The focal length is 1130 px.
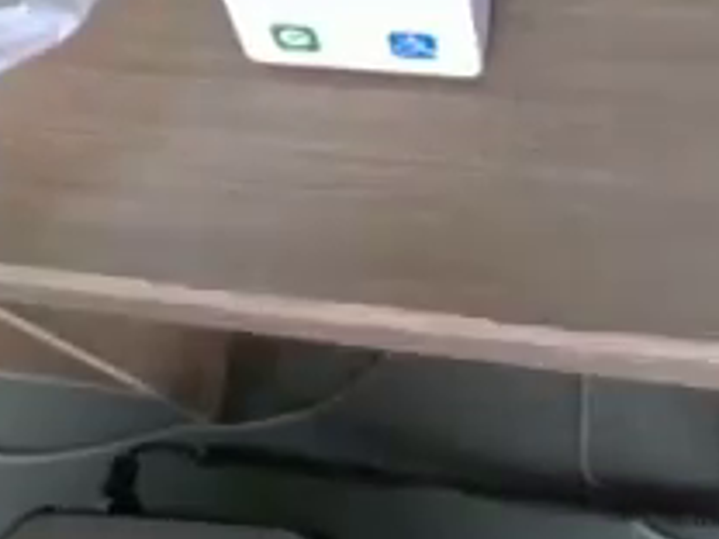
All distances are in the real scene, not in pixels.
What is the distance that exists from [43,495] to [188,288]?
835 millimetres

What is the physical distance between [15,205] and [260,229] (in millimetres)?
105

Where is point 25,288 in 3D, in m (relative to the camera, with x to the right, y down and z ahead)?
(-0.134, 0.007, 0.456)

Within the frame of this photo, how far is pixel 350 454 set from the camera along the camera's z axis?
44.74 inches

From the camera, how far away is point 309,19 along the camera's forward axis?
41.7 cm

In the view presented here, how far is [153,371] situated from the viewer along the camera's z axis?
1.00 m

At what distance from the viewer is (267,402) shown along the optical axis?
1164 millimetres

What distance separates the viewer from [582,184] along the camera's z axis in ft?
1.38

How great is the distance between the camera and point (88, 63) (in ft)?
1.55

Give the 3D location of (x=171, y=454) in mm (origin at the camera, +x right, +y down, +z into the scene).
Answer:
(-193, 188, 1172)

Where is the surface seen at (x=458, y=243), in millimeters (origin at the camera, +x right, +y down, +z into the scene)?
(36, -10, 421)

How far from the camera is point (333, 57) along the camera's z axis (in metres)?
0.43

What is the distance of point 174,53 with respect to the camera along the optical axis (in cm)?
46.6

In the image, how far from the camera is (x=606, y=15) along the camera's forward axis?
438 mm

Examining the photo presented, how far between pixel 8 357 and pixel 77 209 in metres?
0.71
